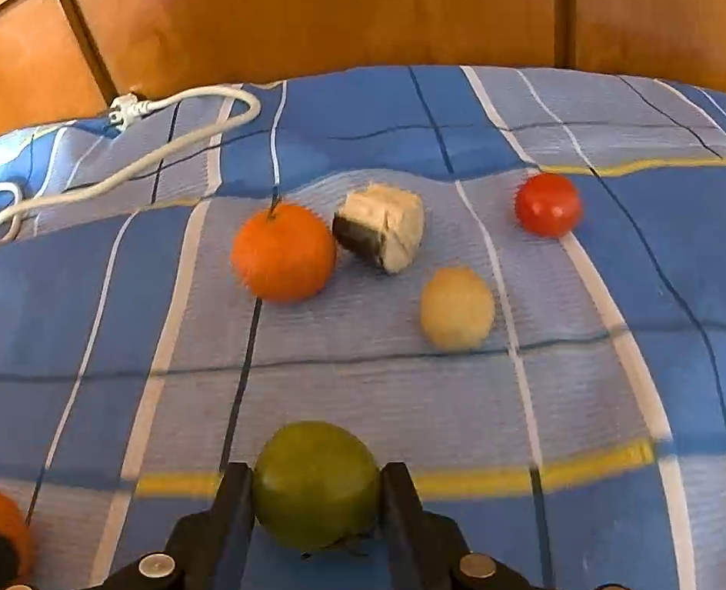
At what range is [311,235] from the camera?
16.9cm

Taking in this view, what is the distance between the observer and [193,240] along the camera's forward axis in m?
0.211

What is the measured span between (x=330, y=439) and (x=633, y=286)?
0.433 feet

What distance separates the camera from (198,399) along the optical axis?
15.5 cm

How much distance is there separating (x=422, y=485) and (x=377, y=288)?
0.080 metres

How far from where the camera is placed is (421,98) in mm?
284

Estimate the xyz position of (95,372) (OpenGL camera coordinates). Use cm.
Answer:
(-10.8, -3.0, -16.8)

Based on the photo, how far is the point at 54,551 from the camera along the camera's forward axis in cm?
11.4

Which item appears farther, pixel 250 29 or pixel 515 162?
pixel 250 29

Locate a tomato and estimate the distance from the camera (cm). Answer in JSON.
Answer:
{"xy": [549, 205], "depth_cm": 18.0}

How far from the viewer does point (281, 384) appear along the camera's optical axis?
15.6 centimetres

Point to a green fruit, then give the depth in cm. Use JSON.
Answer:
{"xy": [316, 494], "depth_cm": 10.0}

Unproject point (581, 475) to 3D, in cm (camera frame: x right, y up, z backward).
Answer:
(6.3, -4.9, -11.7)

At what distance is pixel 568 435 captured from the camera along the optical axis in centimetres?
12.7

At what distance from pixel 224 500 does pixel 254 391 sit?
64mm

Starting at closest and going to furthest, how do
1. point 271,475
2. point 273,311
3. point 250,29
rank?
point 271,475
point 273,311
point 250,29

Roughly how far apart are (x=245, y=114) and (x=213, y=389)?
17.8cm

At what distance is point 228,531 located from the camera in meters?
0.082

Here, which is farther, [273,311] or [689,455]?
[273,311]

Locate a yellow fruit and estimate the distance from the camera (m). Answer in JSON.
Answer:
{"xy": [457, 307], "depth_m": 0.148}

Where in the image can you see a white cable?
(141, 159)
